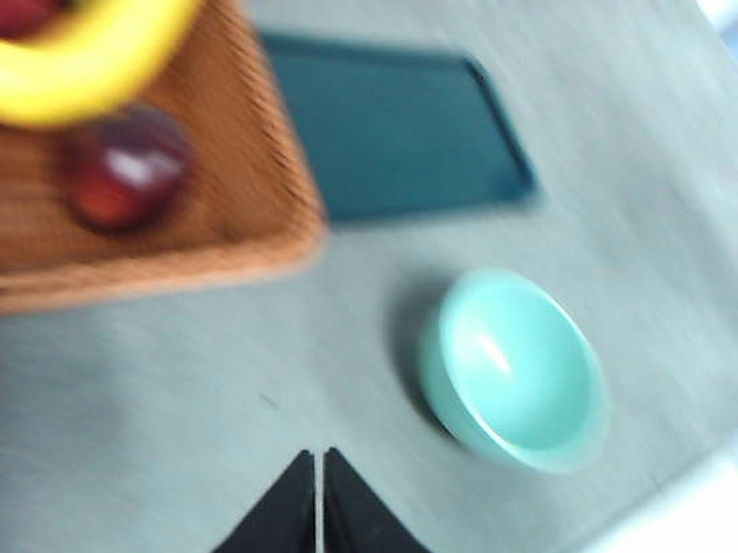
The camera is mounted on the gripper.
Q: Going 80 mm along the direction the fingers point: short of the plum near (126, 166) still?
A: Yes.
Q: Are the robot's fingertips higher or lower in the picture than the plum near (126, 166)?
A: Lower.
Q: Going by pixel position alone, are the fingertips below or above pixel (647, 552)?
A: Above.
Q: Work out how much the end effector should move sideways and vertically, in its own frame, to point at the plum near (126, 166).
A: Left 9.1 cm / up 4.0 cm.
